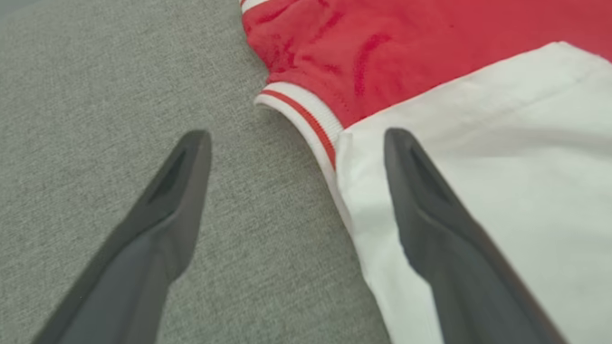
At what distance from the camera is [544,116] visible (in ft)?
0.515

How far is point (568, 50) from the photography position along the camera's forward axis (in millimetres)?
165

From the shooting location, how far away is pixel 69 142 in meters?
0.205

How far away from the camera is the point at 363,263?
156 mm

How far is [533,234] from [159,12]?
0.214 meters

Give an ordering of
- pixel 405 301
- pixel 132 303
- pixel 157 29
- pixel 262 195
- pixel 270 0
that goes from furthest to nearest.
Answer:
pixel 157 29, pixel 270 0, pixel 262 195, pixel 405 301, pixel 132 303

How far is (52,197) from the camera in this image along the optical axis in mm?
193

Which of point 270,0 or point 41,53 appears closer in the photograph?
point 270,0

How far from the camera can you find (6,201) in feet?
0.645

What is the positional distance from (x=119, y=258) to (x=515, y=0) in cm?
19.7

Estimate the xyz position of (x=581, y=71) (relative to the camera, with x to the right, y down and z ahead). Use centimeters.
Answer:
(9.9, -3.6, 15.9)

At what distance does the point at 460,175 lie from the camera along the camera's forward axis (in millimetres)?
158

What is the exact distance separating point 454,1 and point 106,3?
20.6cm

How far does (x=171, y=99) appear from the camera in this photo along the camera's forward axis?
8.13 inches

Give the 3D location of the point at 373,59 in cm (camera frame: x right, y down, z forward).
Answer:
(2.8, -4.6, 17.8)

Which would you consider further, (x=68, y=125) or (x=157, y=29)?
(x=157, y=29)

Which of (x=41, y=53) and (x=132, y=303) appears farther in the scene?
(x=41, y=53)

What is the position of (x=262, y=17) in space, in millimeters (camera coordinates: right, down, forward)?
(-21, -74, 203)

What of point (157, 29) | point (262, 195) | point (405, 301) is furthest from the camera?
point (157, 29)

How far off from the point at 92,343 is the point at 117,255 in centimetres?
1.4

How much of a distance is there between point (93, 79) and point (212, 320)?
0.142 m

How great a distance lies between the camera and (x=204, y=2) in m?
0.237

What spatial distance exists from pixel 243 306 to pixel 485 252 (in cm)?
10.7
